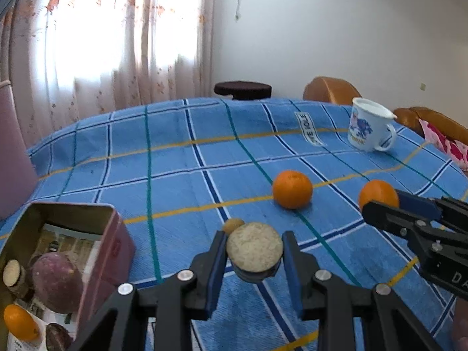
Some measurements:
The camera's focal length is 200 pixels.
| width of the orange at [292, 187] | 4.6cm. |
